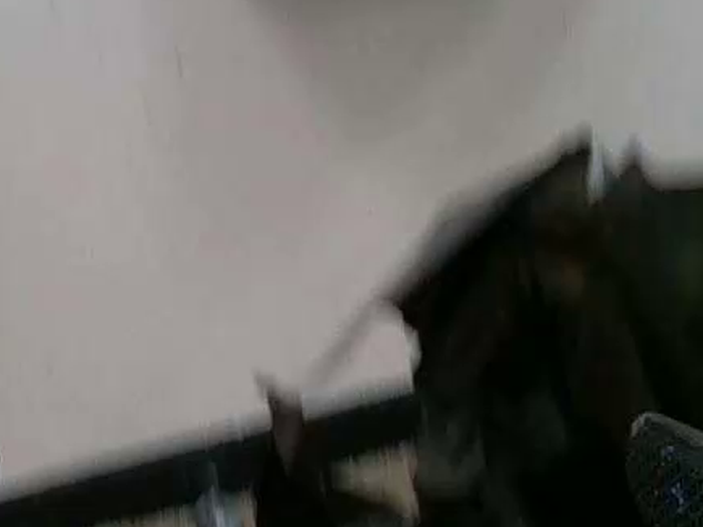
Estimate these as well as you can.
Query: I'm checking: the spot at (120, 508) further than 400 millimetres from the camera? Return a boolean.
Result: True
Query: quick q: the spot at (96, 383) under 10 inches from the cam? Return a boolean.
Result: False
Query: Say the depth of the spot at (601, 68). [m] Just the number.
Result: 0.641
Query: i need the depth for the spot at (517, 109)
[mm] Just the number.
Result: 632
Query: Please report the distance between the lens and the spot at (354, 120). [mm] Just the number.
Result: 594
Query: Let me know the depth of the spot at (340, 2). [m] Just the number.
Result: 0.561
